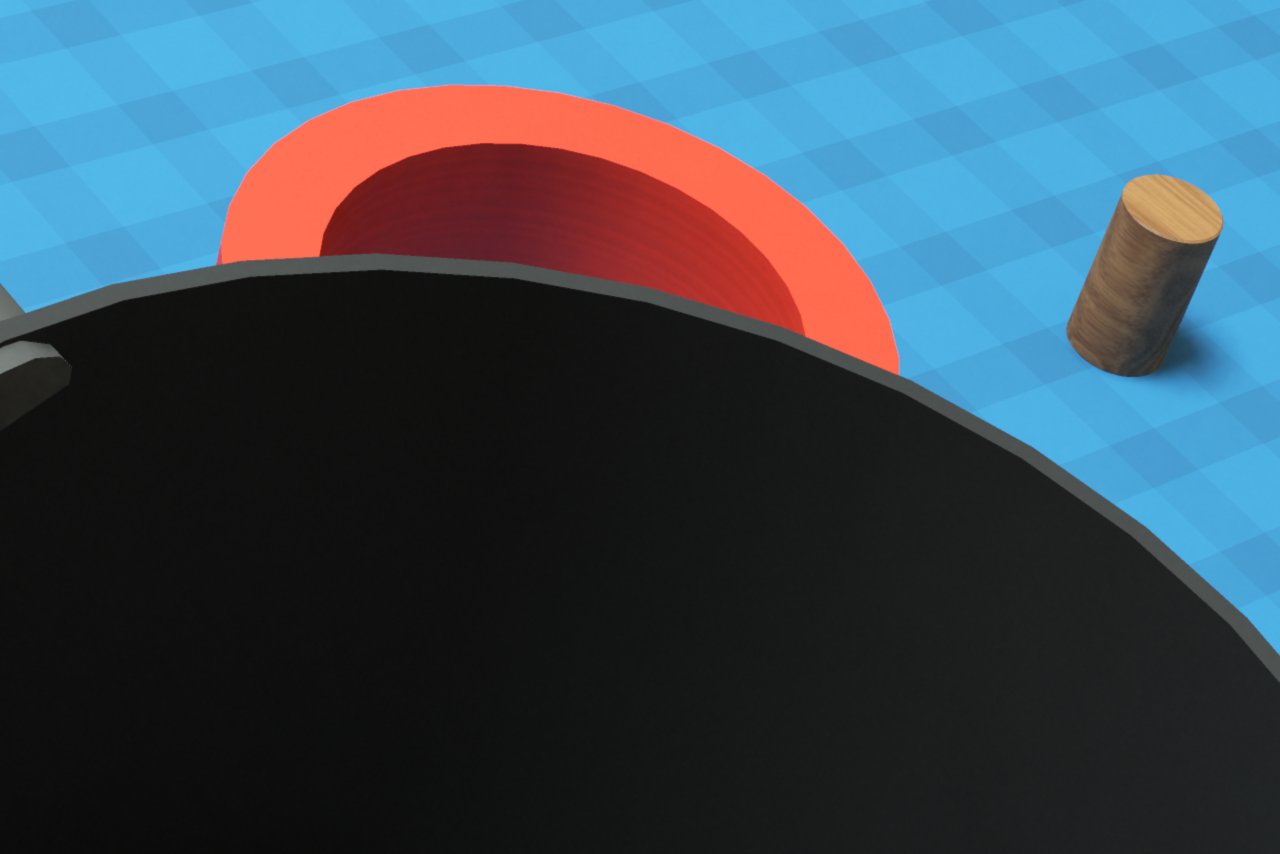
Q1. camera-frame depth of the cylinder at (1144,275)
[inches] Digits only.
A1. 26.3

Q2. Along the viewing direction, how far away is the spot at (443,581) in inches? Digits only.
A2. 20.0

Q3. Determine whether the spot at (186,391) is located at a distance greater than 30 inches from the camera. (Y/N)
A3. N

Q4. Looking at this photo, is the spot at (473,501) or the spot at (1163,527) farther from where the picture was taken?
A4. spot at (1163,527)

